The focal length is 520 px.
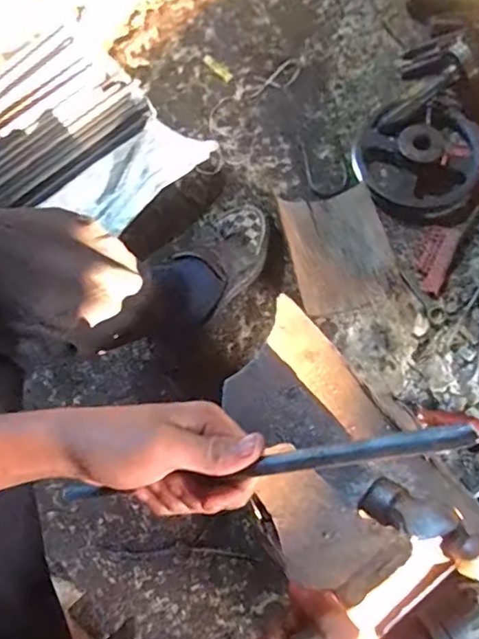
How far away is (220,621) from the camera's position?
2.085ft

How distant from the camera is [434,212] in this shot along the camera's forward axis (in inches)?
32.17

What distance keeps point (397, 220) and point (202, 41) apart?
449 mm

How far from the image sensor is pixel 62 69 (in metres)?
0.88

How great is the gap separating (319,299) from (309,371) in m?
0.28

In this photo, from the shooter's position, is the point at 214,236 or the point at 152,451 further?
the point at 214,236

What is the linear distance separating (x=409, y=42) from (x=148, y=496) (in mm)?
891

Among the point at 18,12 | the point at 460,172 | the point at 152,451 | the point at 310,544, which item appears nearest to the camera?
the point at 152,451

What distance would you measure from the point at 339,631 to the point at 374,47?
90.4cm

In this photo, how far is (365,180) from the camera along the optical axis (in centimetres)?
83.1

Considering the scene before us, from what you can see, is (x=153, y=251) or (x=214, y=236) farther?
(x=153, y=251)

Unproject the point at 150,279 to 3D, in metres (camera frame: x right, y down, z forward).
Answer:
(-0.100, -0.042, 0.613)

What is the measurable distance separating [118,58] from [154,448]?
832mm

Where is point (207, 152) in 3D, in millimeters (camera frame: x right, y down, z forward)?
(-48, -248, 835)

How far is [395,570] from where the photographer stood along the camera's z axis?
37.5 cm

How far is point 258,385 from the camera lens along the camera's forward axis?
0.52 m

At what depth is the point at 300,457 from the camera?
0.27m

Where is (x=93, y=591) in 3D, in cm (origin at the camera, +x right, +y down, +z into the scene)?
(-19.0, 35.4, 64.9)

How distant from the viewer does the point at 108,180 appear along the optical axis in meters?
0.83

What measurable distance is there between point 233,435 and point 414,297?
56.0cm

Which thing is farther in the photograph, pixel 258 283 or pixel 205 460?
pixel 258 283

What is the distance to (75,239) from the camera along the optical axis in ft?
1.92

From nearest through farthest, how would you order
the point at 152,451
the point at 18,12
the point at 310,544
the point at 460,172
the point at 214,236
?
the point at 152,451
the point at 310,544
the point at 214,236
the point at 460,172
the point at 18,12
